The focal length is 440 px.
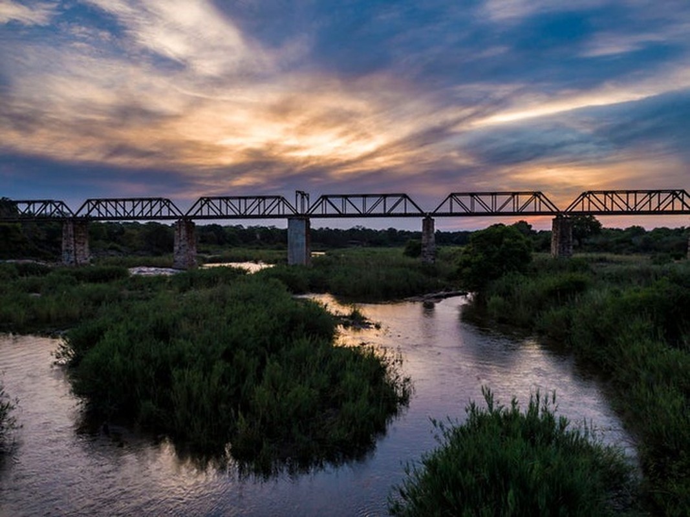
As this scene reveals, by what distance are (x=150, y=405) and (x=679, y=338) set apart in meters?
12.9

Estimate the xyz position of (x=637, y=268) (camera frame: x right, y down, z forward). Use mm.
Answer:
(17130, 586, 26016)

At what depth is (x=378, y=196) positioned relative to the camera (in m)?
53.5

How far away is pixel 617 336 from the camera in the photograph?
12.5 meters

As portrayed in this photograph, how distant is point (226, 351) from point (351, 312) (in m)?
11.6

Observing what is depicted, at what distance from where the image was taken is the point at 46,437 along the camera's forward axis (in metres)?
7.75

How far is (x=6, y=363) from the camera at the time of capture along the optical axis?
1212 cm

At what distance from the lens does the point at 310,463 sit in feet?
22.9

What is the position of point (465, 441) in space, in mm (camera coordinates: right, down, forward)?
(1562, 2372, 5777)

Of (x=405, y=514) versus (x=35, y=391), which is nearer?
(x=405, y=514)

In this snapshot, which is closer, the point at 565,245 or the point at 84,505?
the point at 84,505

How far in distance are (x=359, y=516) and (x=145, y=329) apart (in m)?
7.66

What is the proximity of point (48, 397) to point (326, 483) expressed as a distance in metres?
6.92

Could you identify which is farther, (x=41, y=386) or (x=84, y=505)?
(x=41, y=386)

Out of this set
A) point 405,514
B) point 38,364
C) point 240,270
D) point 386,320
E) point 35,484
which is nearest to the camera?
point 405,514

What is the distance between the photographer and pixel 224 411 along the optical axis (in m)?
7.87

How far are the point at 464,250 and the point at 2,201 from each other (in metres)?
67.5

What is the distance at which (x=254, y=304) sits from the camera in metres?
15.6

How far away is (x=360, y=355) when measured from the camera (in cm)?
1126

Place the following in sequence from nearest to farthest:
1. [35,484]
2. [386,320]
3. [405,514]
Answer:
[405,514] → [35,484] → [386,320]

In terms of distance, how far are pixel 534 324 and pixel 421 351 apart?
6.73 meters

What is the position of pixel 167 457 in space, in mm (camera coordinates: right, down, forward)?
(-2850, 3209, 7156)

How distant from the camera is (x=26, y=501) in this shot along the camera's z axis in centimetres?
597
